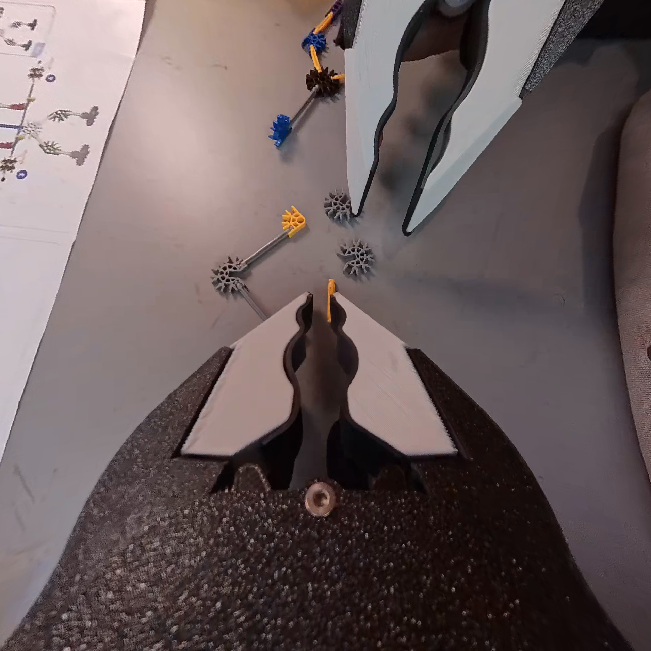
**Question:** How far from the camera would you say the surface at (266, 258) is?
**Answer:** 165mm

**Question:** Looking at this photo, is the surface at (107, 82) or the surface at (417, 380) farther from where the picture was taken?
**Answer:** the surface at (107, 82)

**Question:** From the camera, how far is the surface at (401, 39)?
**Answer:** 107mm

**Question:** distance from the surface at (7, 502) to the surface at (361, 423)?
**Answer:** 189mm

**Question:** I wonder if the surface at (7, 502) is further away from the camera than the surface at (361, 423).
**Answer:** yes

**Question:** Range to the surface at (253, 79)?
**Answer:** 192mm

**Question:** So how far is the surface at (253, 79) from the surface at (266, 258)?
**Answer:** 136mm

